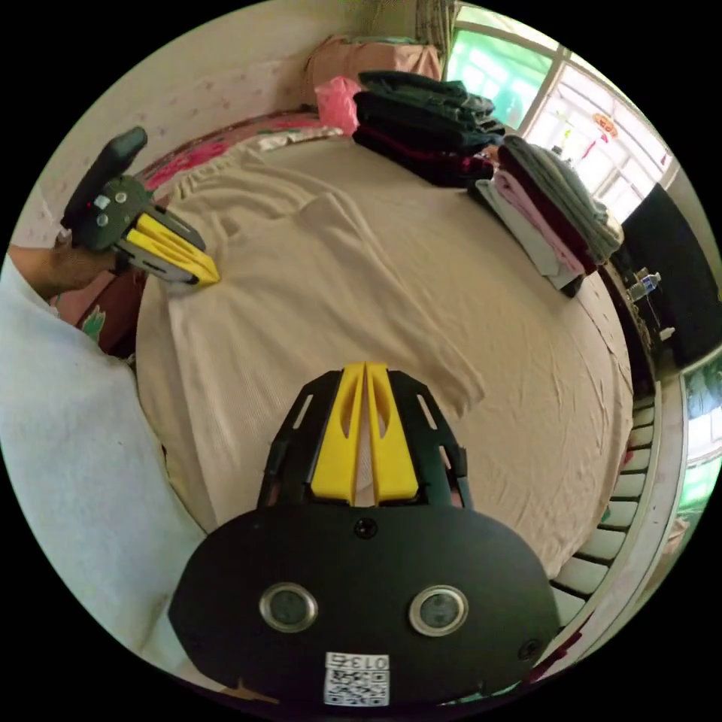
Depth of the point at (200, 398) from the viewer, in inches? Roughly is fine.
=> 8 in
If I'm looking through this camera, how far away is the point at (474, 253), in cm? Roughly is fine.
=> 34 cm
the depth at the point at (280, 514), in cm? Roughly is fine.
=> 5 cm
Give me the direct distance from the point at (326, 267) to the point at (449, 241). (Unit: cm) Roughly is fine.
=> 25 cm
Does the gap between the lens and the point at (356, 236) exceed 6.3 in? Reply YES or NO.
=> YES
